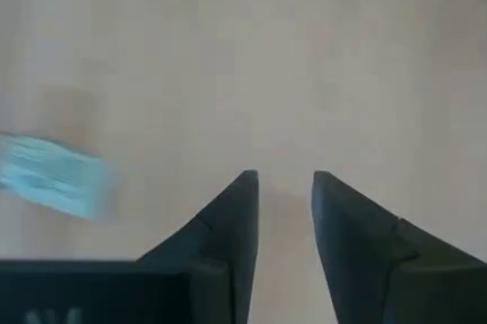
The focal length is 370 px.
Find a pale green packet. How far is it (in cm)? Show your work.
Pixel: (54, 176)
Edges: (41, 205), (61, 145)
Apparent size = sqrt((61 - 41)^2 + (205 - 145)^2) = 63 px
Actual size ≈ 3.3 cm
Depth = focal length * actual size / apparent size = 370 * 3.3 / 63 = 19.4 cm
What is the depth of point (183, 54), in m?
0.206
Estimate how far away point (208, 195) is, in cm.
20.1
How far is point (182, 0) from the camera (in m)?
0.208
